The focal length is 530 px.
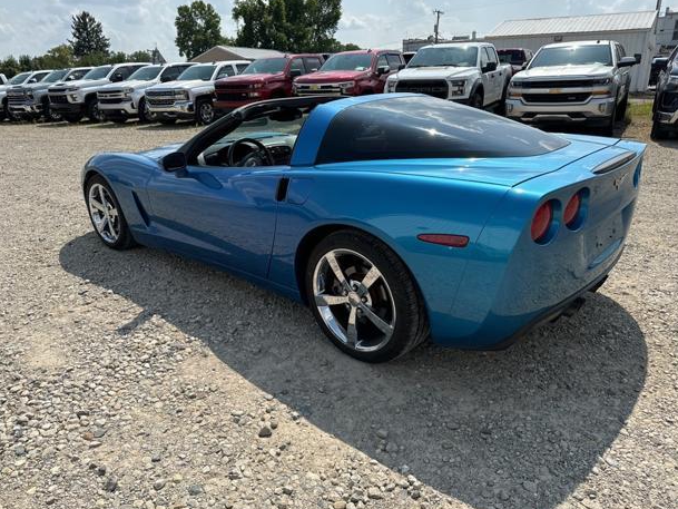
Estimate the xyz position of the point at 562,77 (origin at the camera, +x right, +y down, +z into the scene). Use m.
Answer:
(4.15, -3.29, 9.93)

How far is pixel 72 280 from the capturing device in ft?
14.1

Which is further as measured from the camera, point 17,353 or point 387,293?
point 17,353

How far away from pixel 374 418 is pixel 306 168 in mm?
1379

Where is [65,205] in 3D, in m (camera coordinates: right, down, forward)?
(-3.47, -0.62, 6.72)

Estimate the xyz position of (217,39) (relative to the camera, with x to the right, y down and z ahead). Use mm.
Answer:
(-18077, -31991, 79212)

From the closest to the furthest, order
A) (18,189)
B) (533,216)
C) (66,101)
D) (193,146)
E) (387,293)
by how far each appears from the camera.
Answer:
(533,216) → (387,293) → (193,146) → (18,189) → (66,101)

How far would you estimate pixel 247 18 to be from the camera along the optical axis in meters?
55.1

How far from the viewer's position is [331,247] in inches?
112

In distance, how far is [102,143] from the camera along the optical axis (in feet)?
42.8

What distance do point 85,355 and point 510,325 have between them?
7.99 feet

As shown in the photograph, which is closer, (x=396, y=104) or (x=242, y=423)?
(x=242, y=423)

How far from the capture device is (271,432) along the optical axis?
8.15 ft

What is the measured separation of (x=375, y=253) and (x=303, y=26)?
192 feet

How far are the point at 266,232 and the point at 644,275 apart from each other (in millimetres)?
2793

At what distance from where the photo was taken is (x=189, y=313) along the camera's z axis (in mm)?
3636

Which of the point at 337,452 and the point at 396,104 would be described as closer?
the point at 337,452

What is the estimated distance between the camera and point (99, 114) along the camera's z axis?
59.8 feet

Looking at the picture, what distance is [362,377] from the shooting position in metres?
2.85

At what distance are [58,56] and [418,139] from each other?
82.3 meters

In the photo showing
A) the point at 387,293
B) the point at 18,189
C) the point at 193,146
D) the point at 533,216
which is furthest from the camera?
the point at 18,189

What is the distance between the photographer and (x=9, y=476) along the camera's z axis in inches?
90.4

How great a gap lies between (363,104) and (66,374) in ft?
7.59
